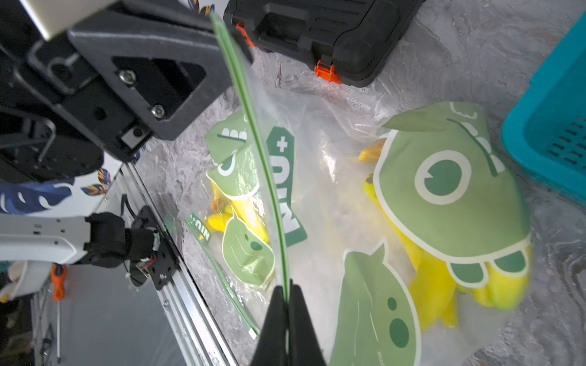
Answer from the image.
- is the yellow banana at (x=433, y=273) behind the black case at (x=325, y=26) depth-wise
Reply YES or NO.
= NO
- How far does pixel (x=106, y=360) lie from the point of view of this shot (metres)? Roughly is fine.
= 0.50
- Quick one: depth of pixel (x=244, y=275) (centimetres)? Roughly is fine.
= 35
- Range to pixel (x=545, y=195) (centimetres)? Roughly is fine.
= 25
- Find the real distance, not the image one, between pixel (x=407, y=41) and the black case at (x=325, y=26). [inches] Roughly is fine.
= 5
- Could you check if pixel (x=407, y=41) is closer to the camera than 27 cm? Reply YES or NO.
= NO
